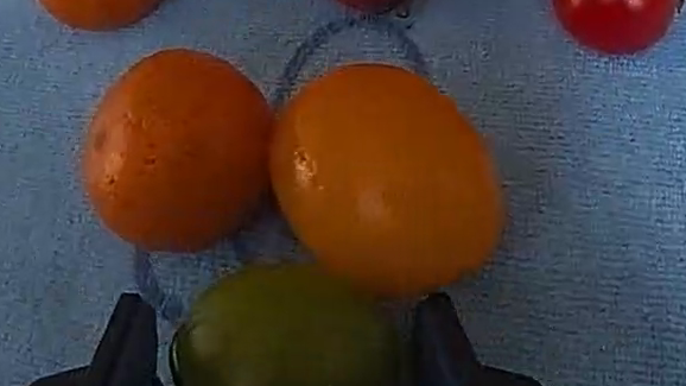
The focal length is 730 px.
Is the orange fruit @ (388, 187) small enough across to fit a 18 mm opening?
No
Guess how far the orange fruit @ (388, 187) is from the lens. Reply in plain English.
The photo places the orange fruit @ (388, 187) at a depth of 113 mm.
